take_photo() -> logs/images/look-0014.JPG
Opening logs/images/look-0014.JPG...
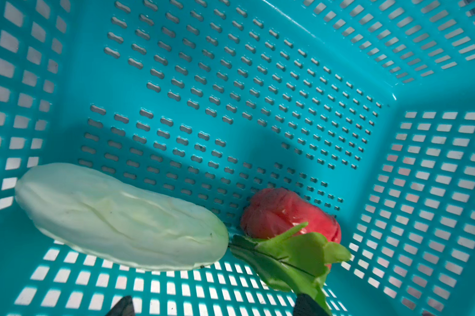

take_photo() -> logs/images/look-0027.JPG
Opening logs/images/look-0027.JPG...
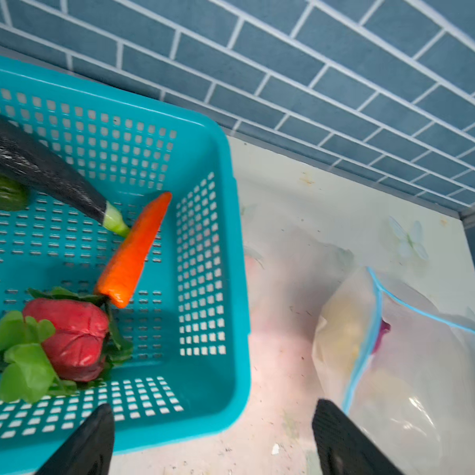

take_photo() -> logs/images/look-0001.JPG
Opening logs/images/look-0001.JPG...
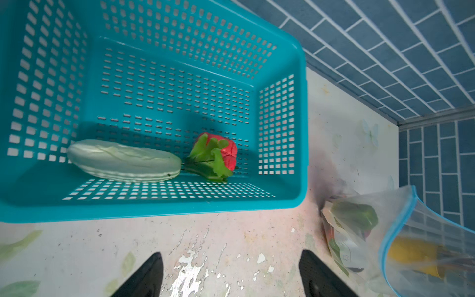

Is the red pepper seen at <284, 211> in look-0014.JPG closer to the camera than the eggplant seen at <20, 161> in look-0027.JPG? yes
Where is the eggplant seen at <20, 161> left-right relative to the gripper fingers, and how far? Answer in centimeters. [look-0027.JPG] left 16.0 centimeters
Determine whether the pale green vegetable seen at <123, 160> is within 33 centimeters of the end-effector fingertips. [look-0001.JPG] yes
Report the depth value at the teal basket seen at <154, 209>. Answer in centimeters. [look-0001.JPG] about 16.8 centimeters
